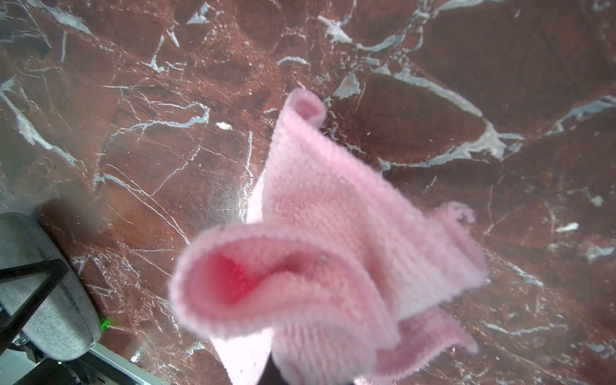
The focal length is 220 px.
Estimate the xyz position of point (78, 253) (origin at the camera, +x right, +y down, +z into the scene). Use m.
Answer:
(-0.240, 0.064, 0.230)

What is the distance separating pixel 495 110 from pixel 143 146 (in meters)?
0.22

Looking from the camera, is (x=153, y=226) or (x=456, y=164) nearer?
(x=456, y=164)

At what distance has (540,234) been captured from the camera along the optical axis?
110 mm

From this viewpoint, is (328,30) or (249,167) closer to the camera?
(328,30)

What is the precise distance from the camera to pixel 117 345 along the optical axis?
266 mm

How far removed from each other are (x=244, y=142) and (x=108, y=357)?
1.132 ft

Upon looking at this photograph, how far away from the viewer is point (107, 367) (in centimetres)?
28.3

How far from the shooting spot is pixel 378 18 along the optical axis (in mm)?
102

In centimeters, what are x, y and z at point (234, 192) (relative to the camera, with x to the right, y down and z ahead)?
(-4.9, 0.2, 15.3)

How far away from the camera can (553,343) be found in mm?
125

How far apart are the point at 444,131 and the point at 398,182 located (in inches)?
1.26

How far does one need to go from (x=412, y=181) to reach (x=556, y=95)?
0.215ft

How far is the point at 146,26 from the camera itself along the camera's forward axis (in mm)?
134

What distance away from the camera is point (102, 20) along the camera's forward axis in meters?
0.14

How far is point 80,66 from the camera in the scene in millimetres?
157

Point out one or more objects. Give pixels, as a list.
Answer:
- pink cloth (316, 249)
